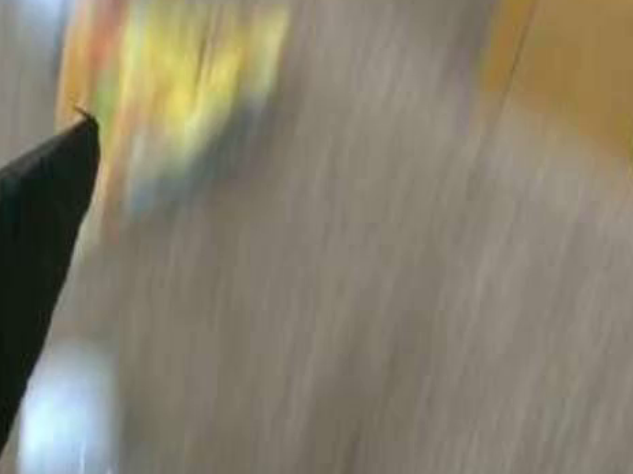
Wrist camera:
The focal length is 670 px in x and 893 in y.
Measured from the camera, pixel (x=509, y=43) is 0.331 m away.
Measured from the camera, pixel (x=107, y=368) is 0.347 m away.
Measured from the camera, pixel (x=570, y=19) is 0.329 m away.
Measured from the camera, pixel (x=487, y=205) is 0.397 m away.
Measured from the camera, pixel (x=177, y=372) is 0.349 m away.
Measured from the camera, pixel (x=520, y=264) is 0.384 m away.
